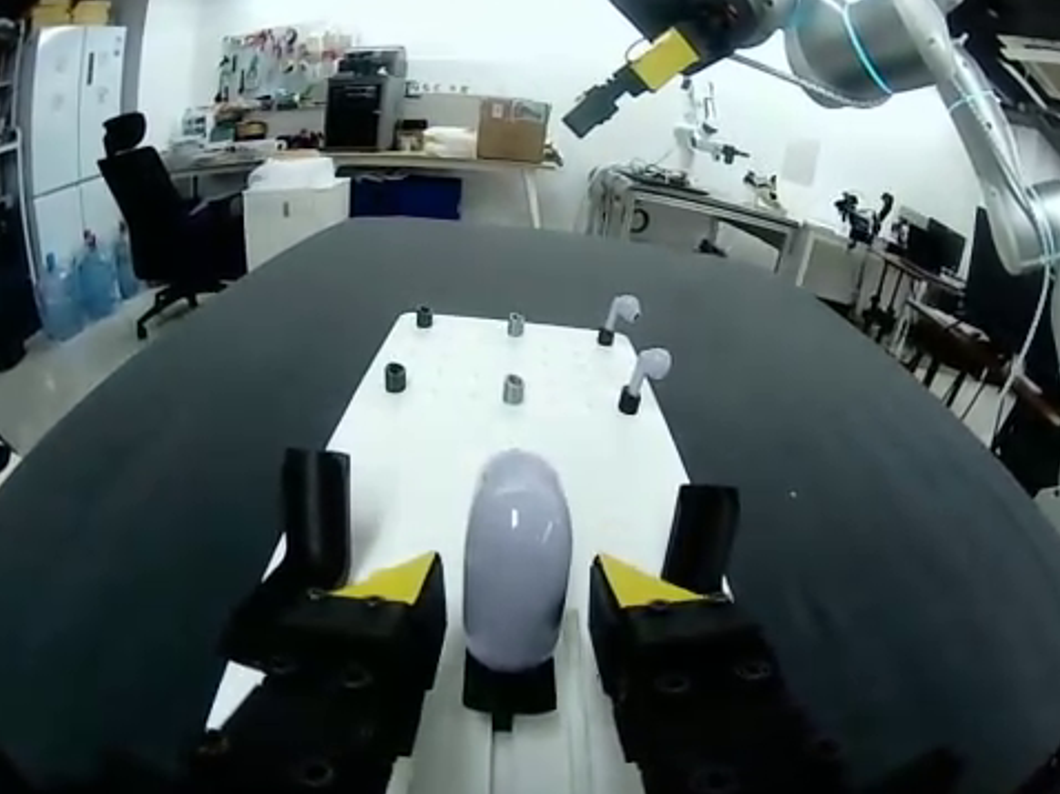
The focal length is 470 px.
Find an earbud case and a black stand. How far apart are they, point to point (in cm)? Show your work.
Earbud case: at (517, 544), depth ≈ 9.0 cm
Black stand: at (513, 681), depth ≈ 9.1 cm
Gap in the image plane ≈ 3.5 cm
Depth gap = 9.1 - 9.0 = 0.1 cm
Straight-line distance = √(gap in the image plane² + depth gap²) = √(3.5² + 0.1²) = 3.5 cm
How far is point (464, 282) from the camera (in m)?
0.411
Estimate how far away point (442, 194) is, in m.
2.591
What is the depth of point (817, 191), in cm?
264.9
